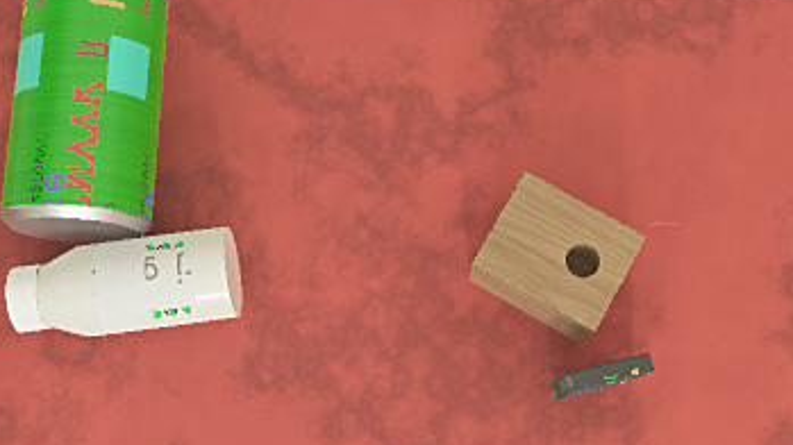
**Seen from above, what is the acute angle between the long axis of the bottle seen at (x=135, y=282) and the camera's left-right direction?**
7°

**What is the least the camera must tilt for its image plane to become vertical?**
77°

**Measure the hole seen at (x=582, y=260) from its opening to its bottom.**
2 cm

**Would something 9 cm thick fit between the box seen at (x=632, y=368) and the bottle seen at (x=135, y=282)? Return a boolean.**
true

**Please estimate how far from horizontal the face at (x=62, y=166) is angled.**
4°

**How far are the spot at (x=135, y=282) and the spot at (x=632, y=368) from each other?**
22 cm

